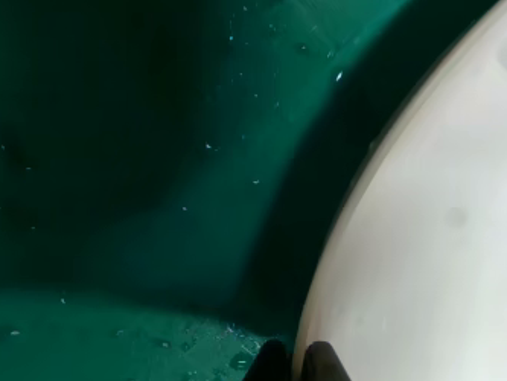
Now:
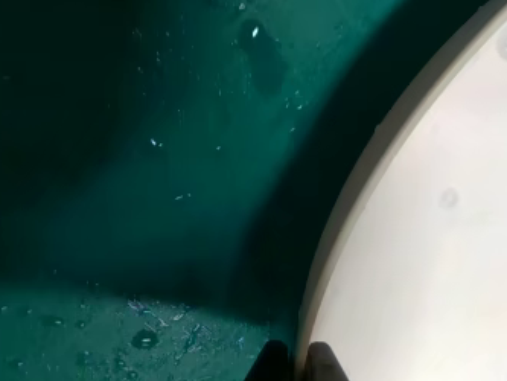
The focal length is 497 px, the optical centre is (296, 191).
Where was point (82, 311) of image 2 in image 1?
[187, 335]
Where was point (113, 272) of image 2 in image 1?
[214, 298]
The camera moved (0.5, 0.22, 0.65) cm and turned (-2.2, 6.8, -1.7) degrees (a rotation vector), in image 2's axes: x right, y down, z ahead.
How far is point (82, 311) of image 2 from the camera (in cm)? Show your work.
Match in image 1: (187, 335)
Lens distortion: small
Corrected for the turn = (187, 335) rotated by (2.2, -6.8, 1.7) degrees = (121, 315)
Parallax in x = 121 - 82 = 39 px
Pixels from centre = 121 - 296 = -175 px
Depth = (focal length * move right - pixels from centre * move ahead) / parallax = (497 * 0.5 - (-175) * 0.65) / 39 = (248.5 - (-113.75)) / 39 = 362.25 / 39 = 9.3 cm
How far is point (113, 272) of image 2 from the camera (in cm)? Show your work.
Match in image 1: (214, 298)
Lens distortion: small
Corrected for the turn = (214, 298) rotated by (2.2, -6.8, 1.7) degrees = (150, 277)
Parallax in x = 150 - 113 = 37 px
Pixels from centre = 150 - 296 = -146 px
Depth = (focal length * move right - pixels from centre * move ahead) / parallax = (497 * 0.5 - (-146) * 0.65) / 37 = (248.5 - (-94.9)) / 37 = 343.4 / 37 = 9.3 cm
